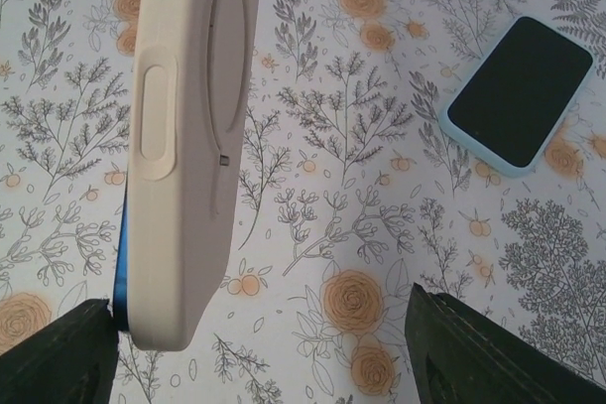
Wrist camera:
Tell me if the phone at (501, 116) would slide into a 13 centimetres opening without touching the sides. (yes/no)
yes

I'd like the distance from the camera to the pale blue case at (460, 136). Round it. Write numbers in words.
thirty-two centimetres

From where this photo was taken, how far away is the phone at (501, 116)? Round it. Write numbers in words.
thirty-two centimetres

